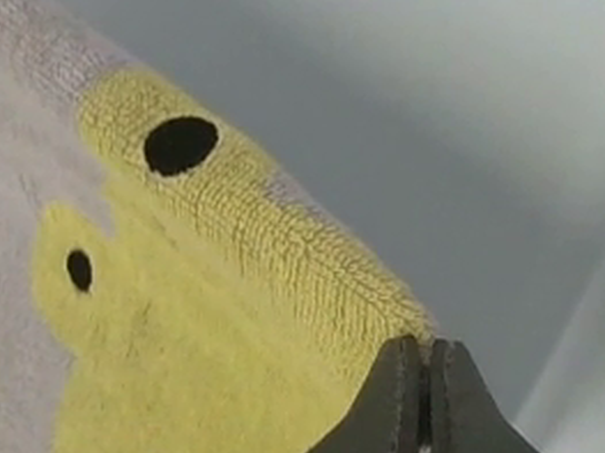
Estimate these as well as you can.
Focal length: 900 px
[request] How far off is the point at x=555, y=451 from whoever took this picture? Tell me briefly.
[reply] The distance from the camera to the point at x=555, y=451 is 22.0cm.
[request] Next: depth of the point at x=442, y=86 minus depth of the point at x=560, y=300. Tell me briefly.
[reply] From the viewpoint, the point at x=442, y=86 is farther than the point at x=560, y=300 by approximately 3.7cm.
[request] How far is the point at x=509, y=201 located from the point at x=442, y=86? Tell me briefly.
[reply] The Euclidean distance from the point at x=509, y=201 to the point at x=442, y=86 measures 4.2cm.
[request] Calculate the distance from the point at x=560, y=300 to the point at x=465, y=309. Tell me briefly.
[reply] The straight-line distance between the point at x=560, y=300 and the point at x=465, y=309 is 2.7cm.
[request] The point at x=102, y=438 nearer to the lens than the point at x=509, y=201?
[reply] no
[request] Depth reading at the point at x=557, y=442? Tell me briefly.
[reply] The point at x=557, y=442 is at a depth of 22.0cm.
